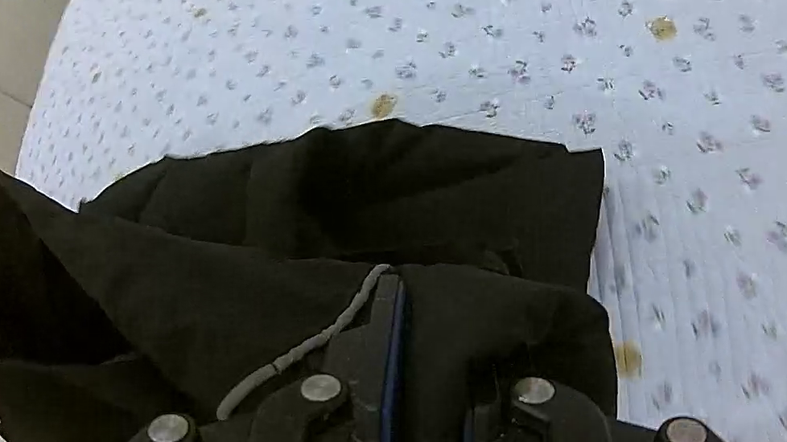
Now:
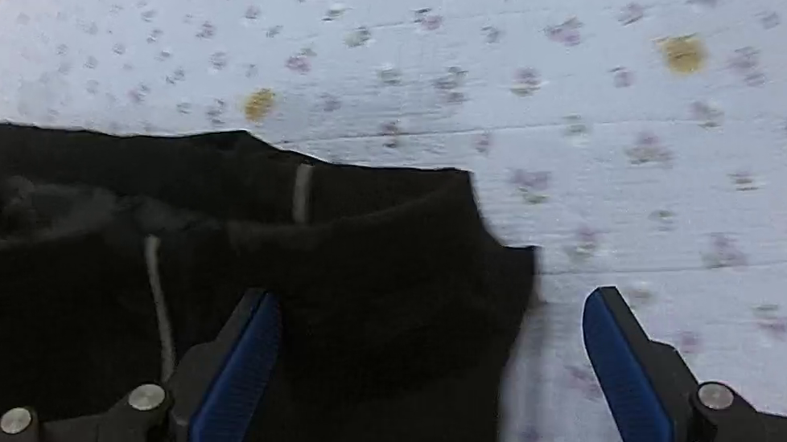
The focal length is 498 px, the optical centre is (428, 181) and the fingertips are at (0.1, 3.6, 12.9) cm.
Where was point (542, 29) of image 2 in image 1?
[571, 28]
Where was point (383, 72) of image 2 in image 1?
[473, 70]
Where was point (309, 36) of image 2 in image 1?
[407, 54]
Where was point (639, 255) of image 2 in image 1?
[657, 151]
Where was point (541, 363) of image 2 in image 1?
[615, 224]
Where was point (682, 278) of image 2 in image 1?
[687, 160]
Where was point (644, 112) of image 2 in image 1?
[643, 69]
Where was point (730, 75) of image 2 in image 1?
[695, 36]
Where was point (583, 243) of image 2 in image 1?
[623, 151]
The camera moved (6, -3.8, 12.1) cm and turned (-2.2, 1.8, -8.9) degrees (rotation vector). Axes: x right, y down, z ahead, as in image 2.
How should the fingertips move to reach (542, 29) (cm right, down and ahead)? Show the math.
Match in image 1: (571, 28)
Lens distortion: too large to triangulate
Estimated depth ≈ 23.9 cm
Right of the camera ≈ 5.8 cm
Down from the camera ≈ -7.7 cm
From the fingertips = (right, down, depth) - fingertips = (5.8, -7.7, 23.9) - (0.1, 3.6, 12.9) = (5.7, -11.3, 11.0) cm
Is that point where the fingertips would close? no
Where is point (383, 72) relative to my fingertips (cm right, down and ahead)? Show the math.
Match in image 1: (473, 70)
Lens distortion: small
Corrected for the turn = (473, 70) rotated by (2.2, -1.8, 8.9) degrees = (476, 57)
Shift in x = 476 - 383 = 93 px
Pixels from centre = 476 - 428 = 48 px
Depth = (focal length * move right - pixels from centre * move ahead) / shift = (498 * 6 - 48 * 12.1) / 93 = (2988 - 580.8) / 93 = 2407.2 / 93 = 25.9 cm
Right of the camera = (x - centre x) * depth / focal length = (383 - 428) * 25.9 / 498 = -2.3 cm
Down from the camera = (y - centre y) * depth / focal length = (72 - 181) * 25.9 / 498 = -5.7 cm
From the fingertips = (right, down, depth) - fingertips = (-2.3, -5.7, 25.9) - (0.1, 3.6, 12.9) = (-2.4, -9.3, 13.0) cm
Is that point where the fingertips would close? no
